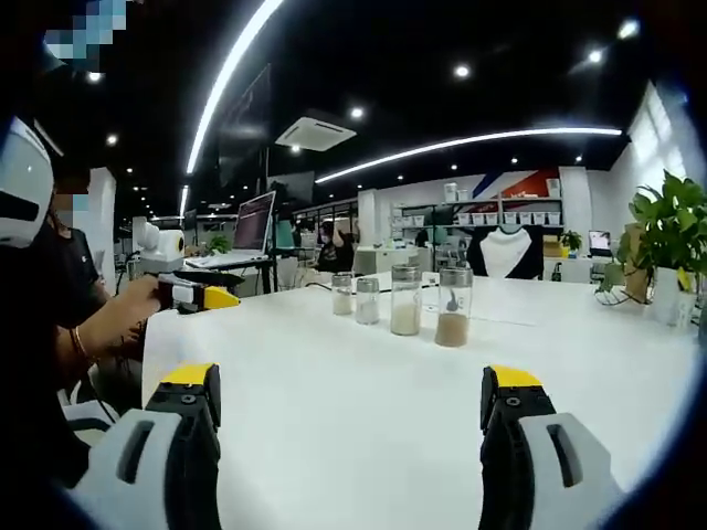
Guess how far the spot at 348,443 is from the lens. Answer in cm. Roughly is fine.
~16 cm
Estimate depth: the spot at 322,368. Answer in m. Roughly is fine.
~0.30 m
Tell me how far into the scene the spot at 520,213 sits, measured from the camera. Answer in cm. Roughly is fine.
~372 cm
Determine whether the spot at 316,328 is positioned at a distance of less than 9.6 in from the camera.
no
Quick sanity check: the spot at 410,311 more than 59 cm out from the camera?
no
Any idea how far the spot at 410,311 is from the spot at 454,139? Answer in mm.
~3919 mm
